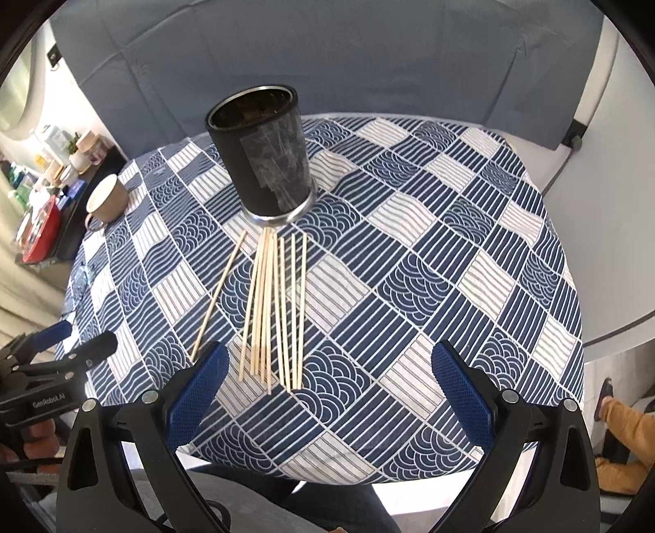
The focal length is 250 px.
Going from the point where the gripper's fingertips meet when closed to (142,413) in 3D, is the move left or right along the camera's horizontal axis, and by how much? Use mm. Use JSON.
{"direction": "left", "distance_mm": 61}

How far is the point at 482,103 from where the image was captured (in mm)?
362

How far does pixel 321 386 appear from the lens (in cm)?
25.2

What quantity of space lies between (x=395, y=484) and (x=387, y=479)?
16mm

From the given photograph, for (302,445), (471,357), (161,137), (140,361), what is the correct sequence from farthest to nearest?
(161,137) → (140,361) → (471,357) → (302,445)

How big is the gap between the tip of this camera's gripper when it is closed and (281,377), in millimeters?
155

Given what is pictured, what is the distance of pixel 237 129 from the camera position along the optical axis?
0.661 ft

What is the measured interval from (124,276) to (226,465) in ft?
1.122

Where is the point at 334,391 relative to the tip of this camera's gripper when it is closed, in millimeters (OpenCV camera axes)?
(7, 90, 119)

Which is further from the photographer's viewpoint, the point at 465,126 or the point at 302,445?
the point at 465,126

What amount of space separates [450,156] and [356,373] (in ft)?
1.294

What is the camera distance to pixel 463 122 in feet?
1.369

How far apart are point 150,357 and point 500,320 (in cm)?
46.9

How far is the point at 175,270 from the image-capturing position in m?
0.328

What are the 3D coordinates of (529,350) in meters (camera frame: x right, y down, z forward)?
(0.267, 0.102, 0.238)

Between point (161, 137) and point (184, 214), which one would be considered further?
point (161, 137)

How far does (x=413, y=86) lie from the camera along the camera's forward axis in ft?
1.201

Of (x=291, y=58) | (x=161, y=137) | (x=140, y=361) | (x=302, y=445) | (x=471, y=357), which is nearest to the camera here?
(x=302, y=445)

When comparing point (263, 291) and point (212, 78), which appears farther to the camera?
point (212, 78)

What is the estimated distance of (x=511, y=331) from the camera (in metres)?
0.253

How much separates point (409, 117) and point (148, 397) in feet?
1.860

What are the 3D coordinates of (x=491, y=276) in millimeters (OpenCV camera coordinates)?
(220, 4, 286)

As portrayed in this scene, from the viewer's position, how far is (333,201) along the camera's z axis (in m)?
0.352

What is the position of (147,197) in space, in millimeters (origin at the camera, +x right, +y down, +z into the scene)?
(-363, -153, 398)

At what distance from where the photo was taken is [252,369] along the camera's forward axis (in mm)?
262

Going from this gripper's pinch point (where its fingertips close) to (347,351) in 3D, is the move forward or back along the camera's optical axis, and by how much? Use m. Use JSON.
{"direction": "forward", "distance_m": 0.136}

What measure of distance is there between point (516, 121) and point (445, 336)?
522 millimetres
